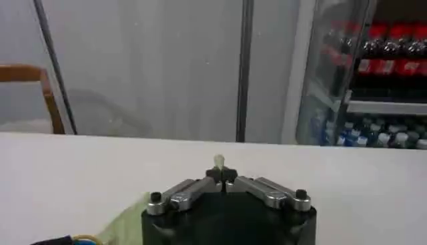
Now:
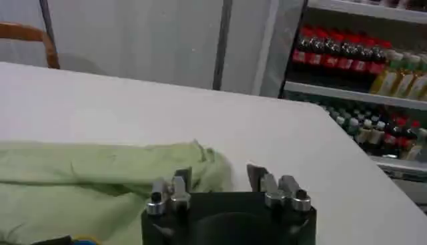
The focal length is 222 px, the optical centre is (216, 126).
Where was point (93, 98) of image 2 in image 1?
[48, 200]
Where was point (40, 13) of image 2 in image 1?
[45, 49]
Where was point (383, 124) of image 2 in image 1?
out of view
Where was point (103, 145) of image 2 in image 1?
out of view
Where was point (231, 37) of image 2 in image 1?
[255, 49]
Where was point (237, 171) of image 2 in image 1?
out of view
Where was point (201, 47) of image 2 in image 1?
[220, 65]
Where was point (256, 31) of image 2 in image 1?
[285, 39]
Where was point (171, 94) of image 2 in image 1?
[191, 165]
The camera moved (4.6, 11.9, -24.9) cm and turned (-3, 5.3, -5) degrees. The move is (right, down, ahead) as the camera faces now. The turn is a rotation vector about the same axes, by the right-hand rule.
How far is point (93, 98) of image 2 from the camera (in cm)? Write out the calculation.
In image 1: (48, 200)
Lens distortion: small
With the camera's turn undone = (48, 200) rotated by (3, -5.3, 5) degrees = (10, 176)
Parallax in x = 10 - 93 = -83 px
Pixels from centre = 10 - 216 = -206 px
Depth = (focal length × move right - pixels from centre × move ahead) / parallax = (222 × 4.6 - (-206) × (-24.9)) / (-83) = (1021.2 - 5129.4) / (-83) = -4108.2 / (-83) = 49.5 cm
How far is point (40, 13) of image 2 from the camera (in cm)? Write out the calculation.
In image 1: (45, 49)
Lens distortion: small
With the camera's turn undone = (45, 49) rotated by (3, -5.3, 5) degrees = (14, 12)
Parallax in x = 14 - 40 = -26 px
Pixels from centre = 14 - 216 = -202 px
Depth = (focal length × move right - pixels from centre × move ahead) / parallax = (222 × 4.6 - (-202) × (-24.9)) / (-26) = (1021.2 - 5029.8) / (-26) = -4008.6 / (-26) = 154.2 cm
